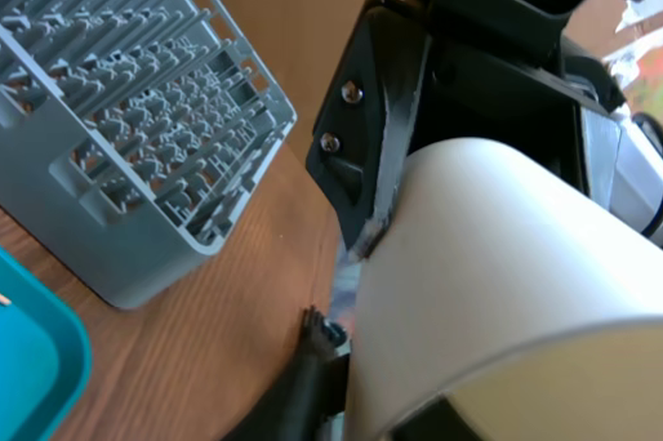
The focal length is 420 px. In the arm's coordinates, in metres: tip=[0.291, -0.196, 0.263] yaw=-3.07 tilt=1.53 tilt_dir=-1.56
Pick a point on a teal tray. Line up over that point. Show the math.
Teal tray: at (14, 346)
Spot straight below the gripper: below the picture
Error right in the picture ≈ -0.005 m
Error up in the picture ≈ 0.131 m
Picture right, in the arm's axes = (cos(yaw), sin(yaw)) = (cos(-3.07), sin(-3.07)) = (-0.997, -0.072)
Picture up, in the arm's axes = (-sin(yaw), cos(yaw)) = (0.072, -0.997)
Move = error right × picture right + error up × picture up = -0.005 × (-0.997, -0.072) + 0.131 × (0.072, -0.997) = (0.014, -0.130) m
Goal = tip + move = (0.291, -0.196) + (0.014, -0.130) = (0.305, -0.326) m
Distance to move = √(0.014² + (-0.130)²) = 0.131 m
Lined up before the move (within 0.02 m)? 0.131 ≥ 0.02, so no
